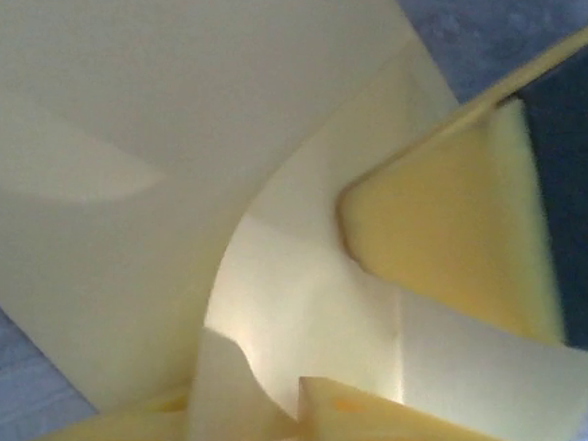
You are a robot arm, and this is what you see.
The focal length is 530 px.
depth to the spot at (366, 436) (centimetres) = 7
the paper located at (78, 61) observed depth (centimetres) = 8
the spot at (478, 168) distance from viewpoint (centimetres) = 8
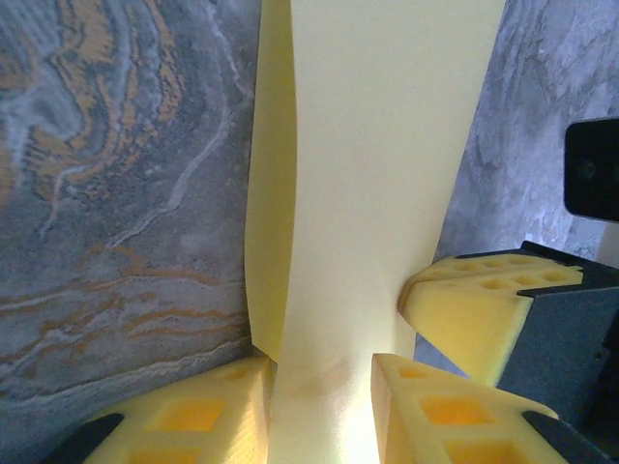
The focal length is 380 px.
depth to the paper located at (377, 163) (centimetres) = 11
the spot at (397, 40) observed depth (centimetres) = 10
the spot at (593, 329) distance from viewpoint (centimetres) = 13
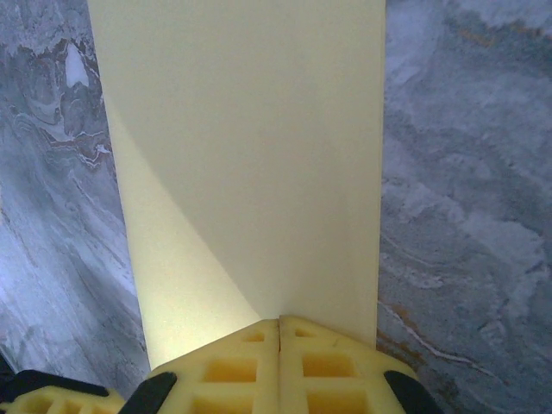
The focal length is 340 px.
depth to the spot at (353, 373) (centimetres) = 7
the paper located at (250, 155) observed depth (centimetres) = 9
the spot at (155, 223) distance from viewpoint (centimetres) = 12
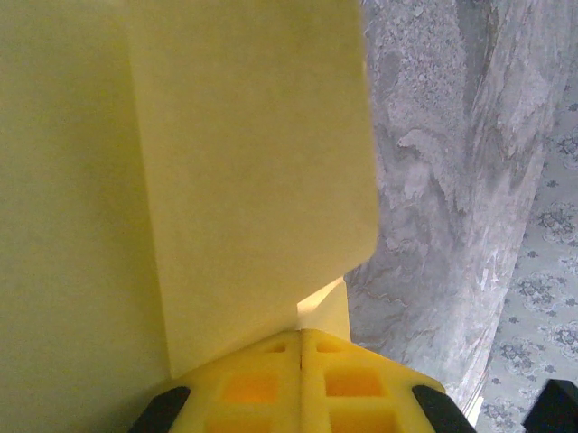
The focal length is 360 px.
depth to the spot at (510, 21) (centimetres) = 19
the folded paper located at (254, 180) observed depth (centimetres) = 7
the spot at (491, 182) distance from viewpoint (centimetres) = 25
